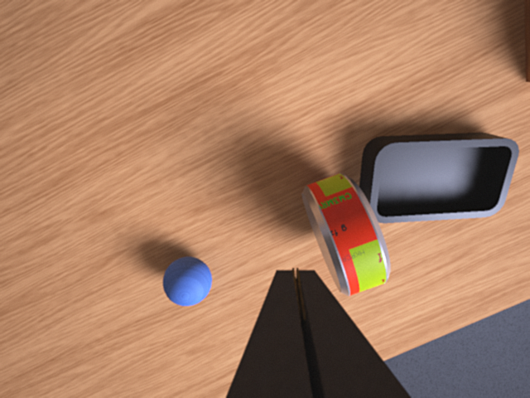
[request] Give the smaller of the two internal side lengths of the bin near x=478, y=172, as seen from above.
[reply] 5.4 centimeters
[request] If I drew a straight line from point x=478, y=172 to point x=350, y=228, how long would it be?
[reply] 15.4 centimeters
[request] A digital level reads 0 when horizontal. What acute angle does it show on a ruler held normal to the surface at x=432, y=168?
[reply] 90 deg
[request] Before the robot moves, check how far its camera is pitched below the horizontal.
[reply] 67 deg
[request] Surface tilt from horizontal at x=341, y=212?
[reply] 50 deg
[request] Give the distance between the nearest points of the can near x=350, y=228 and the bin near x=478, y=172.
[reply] 1.1 centimeters
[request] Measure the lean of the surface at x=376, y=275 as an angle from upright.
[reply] 73 deg
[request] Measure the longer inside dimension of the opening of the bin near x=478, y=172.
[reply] 10.3 centimeters
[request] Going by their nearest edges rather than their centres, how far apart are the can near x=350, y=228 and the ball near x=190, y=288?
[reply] 9.3 centimeters
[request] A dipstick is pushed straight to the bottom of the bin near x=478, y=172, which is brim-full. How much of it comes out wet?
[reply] 2.0 centimeters
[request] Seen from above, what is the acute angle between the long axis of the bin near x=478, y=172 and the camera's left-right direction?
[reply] 1 deg
